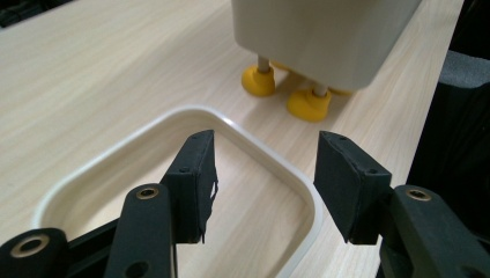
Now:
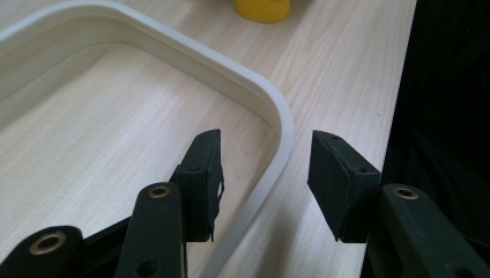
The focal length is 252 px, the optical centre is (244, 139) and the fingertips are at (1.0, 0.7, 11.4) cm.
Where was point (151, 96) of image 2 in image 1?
[225, 172]
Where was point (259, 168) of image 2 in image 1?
[297, 233]
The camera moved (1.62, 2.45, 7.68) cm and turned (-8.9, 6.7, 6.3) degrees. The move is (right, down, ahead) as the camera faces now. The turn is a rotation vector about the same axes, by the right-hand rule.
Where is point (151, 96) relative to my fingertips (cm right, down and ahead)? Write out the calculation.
In image 1: (225, 172)
Lens distortion: small
Without the rotation = (225, 172) rotated by (8.9, -6.7, -6.3) degrees = (197, 136)
Disparity in x = 197 − 151 = 46 px
Pixels from centre = 197 − 244 = -47 px
Depth = (focal length × move right − pixels from centre × move ahead) ÷ disparity = (252 × 1.62 − (-47) × 7.68) ÷ 46 = (408.24 − (-360.96)) ÷ 46 = 769.2 ÷ 46 = 16.7 cm
Right of the camera = (x − centre x) × depth ÷ focal length = (151 − 244) × 16.7 ÷ 252 = -6.2 cm
Down from the camera = (y − centre y) × depth ÷ focal length = (96 − 139) × 16.7 ÷ 252 = -2.8 cm
From the fingertips = (right, down, depth) − fingertips = (-6.2, -2.8, 16.7) − (1.0, 0.7, 11.4) = (-7.2, -3.5, 5.3) cm
Between the fingers? no
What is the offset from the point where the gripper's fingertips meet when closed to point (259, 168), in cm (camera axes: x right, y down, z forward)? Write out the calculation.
In image 1: (297, 233)
Lens distortion: small, but there's too little parallax to triangulate reliably
Depth by eye ≈ 14.2 cm
Right of the camera = (x − centre x) × depth ÷ focal length = (259 − 244) × 14.2 ÷ 252 = 0.8 cm
Down from the camera = (y − centre y) × depth ÷ focal length = (168 − 139) × 14.2 ÷ 252 = 1.6 cm
From the fingertips = (right, down, depth) − fingertips = (0.8, 1.6, 14.2) − (1.0, 0.7, 11.4) = (-0.2, 0.9, 2.8) cm
Between the fingers? no
